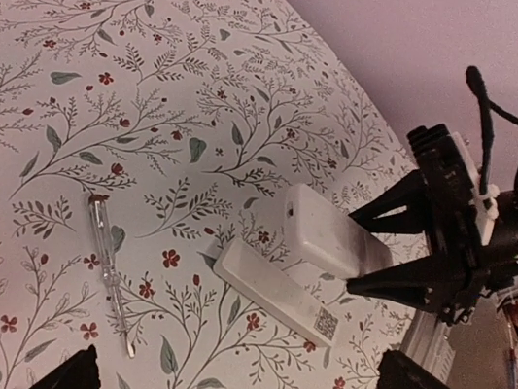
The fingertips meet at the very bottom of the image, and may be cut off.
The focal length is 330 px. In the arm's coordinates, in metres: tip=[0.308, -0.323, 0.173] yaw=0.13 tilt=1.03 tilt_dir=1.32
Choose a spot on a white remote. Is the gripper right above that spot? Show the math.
White remote: pixel (258, 279)
Where the gripper would land: (121, 360)
Gap right in the picture ≈ 0.110 m
Gap up in the picture ≈ 0.075 m
Picture right, in the arm's axes = (cos(yaw), sin(yaw)) = (cos(0.13), sin(0.13)) = (0.992, 0.130)
Picture up, in the arm's axes = (-sin(yaw), cos(yaw)) = (-0.130, 0.992)
Move = gap right * picture right + gap up * picture up = 0.110 * (0.992, 0.130) + 0.075 * (-0.130, 0.992) = (0.099, 0.089) m
Goal = tip + move = (0.308, -0.323) + (0.099, 0.089) = (0.407, -0.234) m
Length of the move = sqrt(0.099^2 + 0.089^2) = 0.133 m
Lined up (within 0.02 m)? 0.133 >= 0.02, so no
